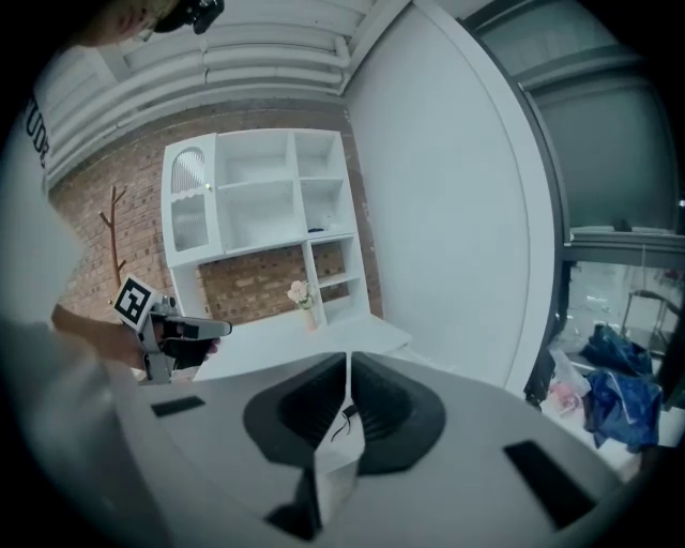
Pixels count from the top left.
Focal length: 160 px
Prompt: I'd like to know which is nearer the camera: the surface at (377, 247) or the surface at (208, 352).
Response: Of the surface at (377, 247) and the surface at (208, 352), the one in front from the camera's view is the surface at (208, 352).

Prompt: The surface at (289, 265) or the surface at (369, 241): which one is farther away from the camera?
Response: Out of the surface at (289, 265) and the surface at (369, 241), the one further from the camera is the surface at (369, 241).

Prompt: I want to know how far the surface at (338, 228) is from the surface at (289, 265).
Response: From the surface at (338, 228) to the surface at (289, 265) it is 44.0 centimeters.

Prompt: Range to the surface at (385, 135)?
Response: The estimated depth of the surface at (385, 135) from the camera is 87.8 centimeters.

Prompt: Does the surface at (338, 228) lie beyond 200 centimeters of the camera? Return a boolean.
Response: False

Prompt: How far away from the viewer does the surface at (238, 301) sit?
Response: In this image, the depth of the surface at (238, 301) is roughly 94.2 centimeters.

